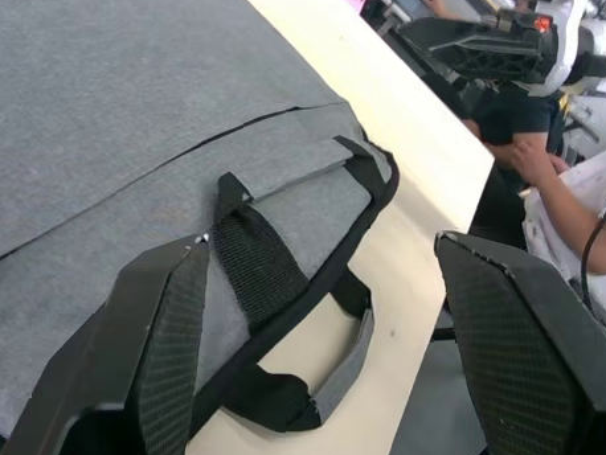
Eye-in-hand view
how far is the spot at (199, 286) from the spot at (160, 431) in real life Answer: 3 cm
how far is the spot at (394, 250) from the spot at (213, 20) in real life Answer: 22 cm
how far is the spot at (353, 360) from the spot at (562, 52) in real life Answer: 25 cm
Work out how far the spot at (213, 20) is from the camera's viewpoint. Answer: 37 cm
